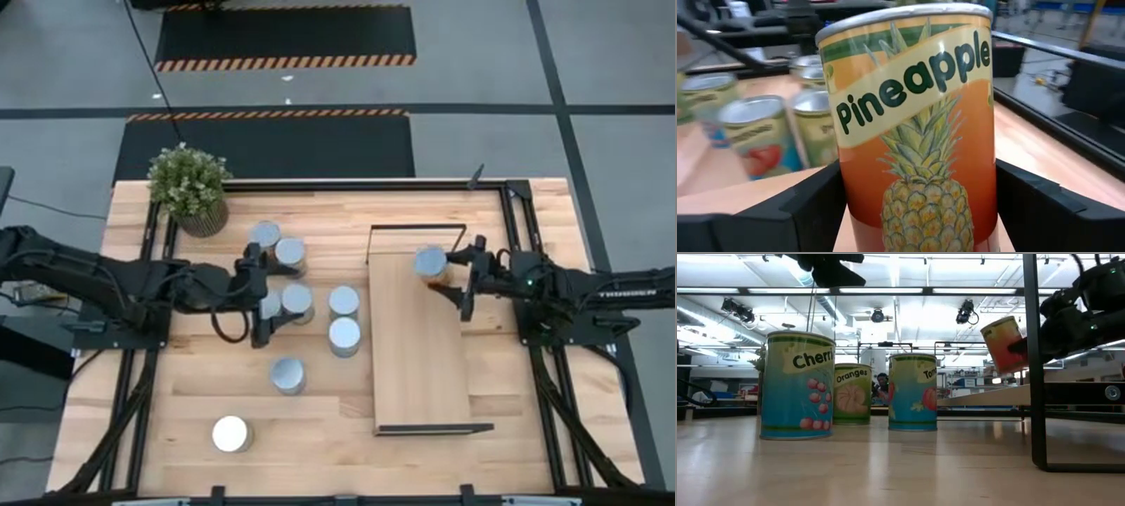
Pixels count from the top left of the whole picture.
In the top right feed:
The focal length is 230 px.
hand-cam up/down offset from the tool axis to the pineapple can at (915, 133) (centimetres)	up: 2.9
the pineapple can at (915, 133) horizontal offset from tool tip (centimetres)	left: 0.6
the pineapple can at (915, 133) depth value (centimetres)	7.1
